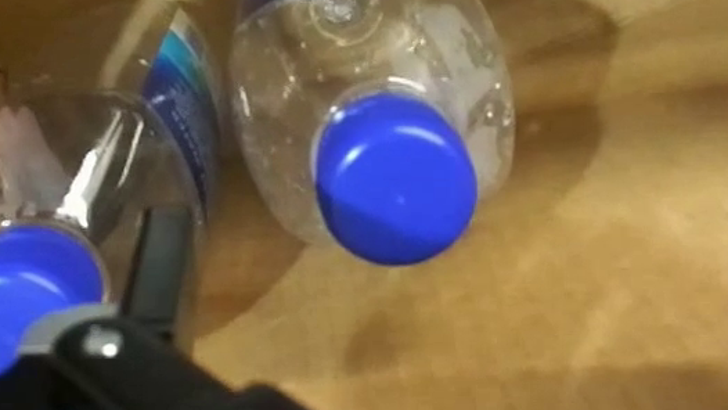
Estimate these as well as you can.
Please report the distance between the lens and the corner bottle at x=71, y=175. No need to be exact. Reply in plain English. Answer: Depth: 237 mm.
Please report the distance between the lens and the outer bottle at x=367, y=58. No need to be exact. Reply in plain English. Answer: Depth: 220 mm.
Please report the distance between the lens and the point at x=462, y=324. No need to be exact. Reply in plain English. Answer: Depth: 217 mm.
